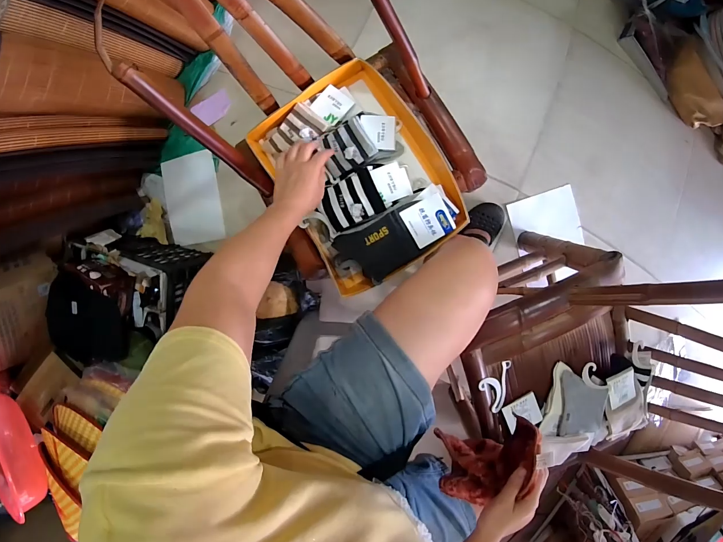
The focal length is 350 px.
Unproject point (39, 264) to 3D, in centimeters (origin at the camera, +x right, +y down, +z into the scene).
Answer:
(-83.8, 0.3, 62.5)

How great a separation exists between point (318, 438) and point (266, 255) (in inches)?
9.99

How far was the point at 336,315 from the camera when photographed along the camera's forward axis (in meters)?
1.04

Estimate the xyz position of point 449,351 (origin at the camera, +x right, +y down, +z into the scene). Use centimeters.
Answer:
(12.1, 11.2, 46.7)

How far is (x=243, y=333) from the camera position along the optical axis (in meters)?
0.31

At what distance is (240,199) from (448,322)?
0.76 meters

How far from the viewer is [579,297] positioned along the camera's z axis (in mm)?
454

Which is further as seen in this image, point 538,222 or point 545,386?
point 538,222

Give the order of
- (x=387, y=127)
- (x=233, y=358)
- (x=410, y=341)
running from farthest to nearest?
1. (x=387, y=127)
2. (x=410, y=341)
3. (x=233, y=358)

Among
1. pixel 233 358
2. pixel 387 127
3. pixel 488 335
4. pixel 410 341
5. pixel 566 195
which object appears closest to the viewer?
pixel 233 358

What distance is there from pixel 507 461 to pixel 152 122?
1.22 meters

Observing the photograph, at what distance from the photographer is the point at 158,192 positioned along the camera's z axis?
976 mm

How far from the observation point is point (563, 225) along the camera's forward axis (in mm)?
864

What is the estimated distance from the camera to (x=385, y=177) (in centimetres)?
57.4

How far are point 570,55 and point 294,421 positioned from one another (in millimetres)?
1158

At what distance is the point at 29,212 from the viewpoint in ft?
2.02

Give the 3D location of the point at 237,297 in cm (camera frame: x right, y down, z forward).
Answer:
(-12.1, 2.8, 32.9)

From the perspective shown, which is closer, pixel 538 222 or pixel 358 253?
pixel 358 253

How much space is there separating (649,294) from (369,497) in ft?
1.39

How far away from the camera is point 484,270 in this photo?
462 millimetres

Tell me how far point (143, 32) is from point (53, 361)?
0.92 metres

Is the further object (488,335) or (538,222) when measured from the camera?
(538,222)

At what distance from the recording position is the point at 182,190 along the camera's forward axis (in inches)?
38.20
